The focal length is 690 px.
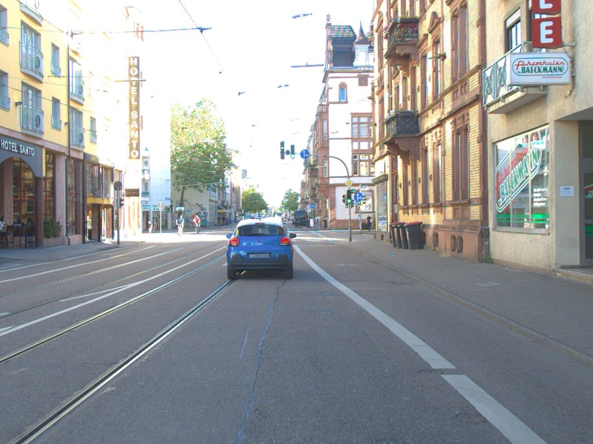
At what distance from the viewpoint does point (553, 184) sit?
14991mm

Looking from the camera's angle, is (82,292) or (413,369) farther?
(82,292)

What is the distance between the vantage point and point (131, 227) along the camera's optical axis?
55.0 m

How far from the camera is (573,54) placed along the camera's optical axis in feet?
45.4

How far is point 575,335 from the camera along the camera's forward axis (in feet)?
28.2

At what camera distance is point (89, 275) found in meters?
19.9

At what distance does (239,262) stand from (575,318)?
28.8ft

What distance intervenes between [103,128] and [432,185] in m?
26.5

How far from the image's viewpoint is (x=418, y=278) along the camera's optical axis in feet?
55.5

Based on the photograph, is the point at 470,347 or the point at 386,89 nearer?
the point at 470,347

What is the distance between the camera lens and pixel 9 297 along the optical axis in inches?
564

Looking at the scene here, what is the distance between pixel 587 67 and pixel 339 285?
6.83 metres

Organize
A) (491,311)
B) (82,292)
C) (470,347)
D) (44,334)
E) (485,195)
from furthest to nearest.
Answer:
(485,195)
(82,292)
(491,311)
(44,334)
(470,347)

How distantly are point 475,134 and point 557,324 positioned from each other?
1183 centimetres

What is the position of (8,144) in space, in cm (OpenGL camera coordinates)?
(-1274, 326, -3008)

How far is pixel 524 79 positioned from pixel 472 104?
7040 mm

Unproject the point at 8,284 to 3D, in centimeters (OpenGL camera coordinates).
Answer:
(-727, -151, -1724)

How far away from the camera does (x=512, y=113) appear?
57.8ft

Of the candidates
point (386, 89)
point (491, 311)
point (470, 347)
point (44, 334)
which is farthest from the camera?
point (386, 89)

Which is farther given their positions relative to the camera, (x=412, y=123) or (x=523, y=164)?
(x=412, y=123)

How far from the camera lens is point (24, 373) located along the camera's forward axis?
7.09 metres

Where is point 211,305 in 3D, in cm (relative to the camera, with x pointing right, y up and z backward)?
(-153, -143, -1224)

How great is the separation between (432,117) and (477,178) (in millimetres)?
7060
